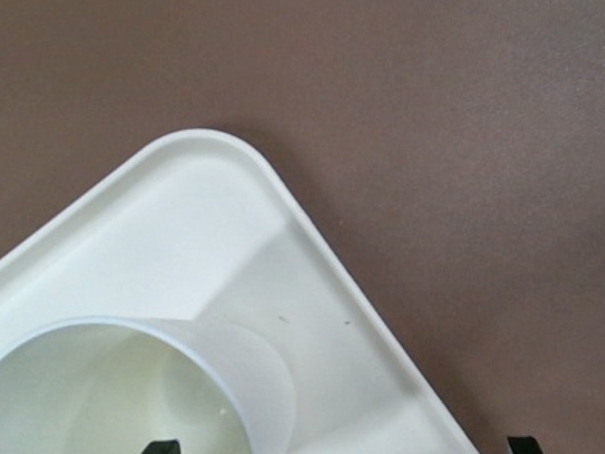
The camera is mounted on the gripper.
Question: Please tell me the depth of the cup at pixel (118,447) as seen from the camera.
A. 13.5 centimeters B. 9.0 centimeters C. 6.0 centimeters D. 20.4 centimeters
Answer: D

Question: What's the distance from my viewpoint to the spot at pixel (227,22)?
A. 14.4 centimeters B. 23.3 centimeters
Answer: B

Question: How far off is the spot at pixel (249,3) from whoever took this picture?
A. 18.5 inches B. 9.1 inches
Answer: B

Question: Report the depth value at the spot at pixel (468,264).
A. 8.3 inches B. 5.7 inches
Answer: A

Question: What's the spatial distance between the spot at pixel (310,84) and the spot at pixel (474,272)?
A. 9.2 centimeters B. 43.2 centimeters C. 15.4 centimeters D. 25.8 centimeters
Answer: A

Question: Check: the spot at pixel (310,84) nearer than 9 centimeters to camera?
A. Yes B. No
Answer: B

